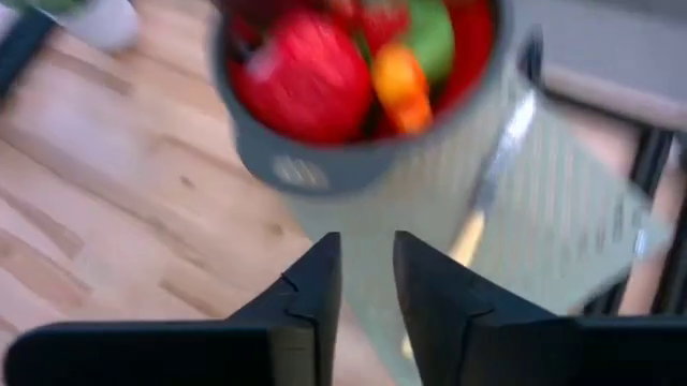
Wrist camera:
Prompt: After a left-right flip of the image, is the slim pale handle at (x=466, y=246) to the left or right of the large red apple at (x=302, y=82)?
Options: right | left
Response: left

Prompt: Printing this photo line by line beginning at the top, would the large red apple at (x=302, y=82) start printing later than the slim pale handle at (x=466, y=246)?
Options: no | yes
Response: no

Prompt: Would moving the gripper leftward in the image take it from the slim pale handle at (x=466, y=246) toward the large red apple at (x=302, y=82)?
Options: yes | no
Response: yes

